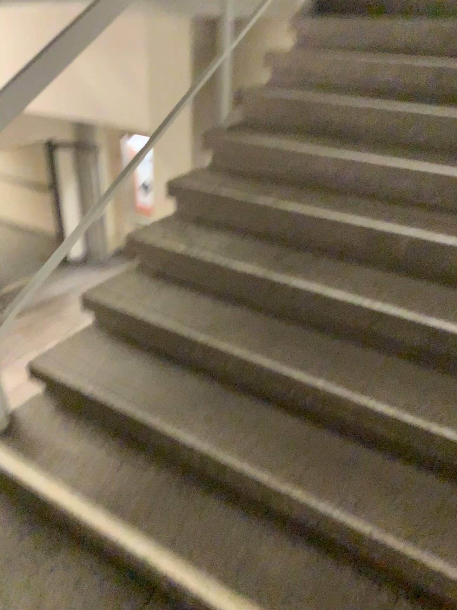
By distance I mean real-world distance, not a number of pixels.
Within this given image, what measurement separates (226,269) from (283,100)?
1.04 metres

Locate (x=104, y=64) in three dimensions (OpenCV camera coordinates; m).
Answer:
(-1.01, -1.93, 4.14)

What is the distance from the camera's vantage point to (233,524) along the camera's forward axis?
1.43m

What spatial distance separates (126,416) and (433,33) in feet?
7.42

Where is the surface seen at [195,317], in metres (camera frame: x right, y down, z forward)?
(-0.12, 0.07, 1.84)

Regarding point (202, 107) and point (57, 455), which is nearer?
point (57, 455)

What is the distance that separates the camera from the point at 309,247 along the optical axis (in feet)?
6.45

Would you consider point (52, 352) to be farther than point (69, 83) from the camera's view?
No

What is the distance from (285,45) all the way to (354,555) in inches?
112

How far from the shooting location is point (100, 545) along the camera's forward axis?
4.83 ft

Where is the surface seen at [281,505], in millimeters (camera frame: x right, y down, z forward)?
(154, 595, 1447)

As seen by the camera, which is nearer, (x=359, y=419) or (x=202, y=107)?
(x=359, y=419)

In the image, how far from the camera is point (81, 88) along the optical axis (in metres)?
4.24

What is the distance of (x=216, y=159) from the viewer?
2516 mm

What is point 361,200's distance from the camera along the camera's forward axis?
80.2 inches

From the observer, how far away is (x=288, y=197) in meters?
2.09

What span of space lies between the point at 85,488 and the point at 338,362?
91cm

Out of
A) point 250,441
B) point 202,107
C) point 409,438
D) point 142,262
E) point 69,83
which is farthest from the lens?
point 69,83

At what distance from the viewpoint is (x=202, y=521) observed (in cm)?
145

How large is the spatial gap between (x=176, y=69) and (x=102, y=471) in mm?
2789

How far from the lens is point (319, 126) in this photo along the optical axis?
2.31 m

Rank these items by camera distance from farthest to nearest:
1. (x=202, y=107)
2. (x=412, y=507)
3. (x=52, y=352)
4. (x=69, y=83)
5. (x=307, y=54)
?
1. (x=69, y=83)
2. (x=202, y=107)
3. (x=307, y=54)
4. (x=52, y=352)
5. (x=412, y=507)

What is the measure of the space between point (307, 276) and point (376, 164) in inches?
24.6
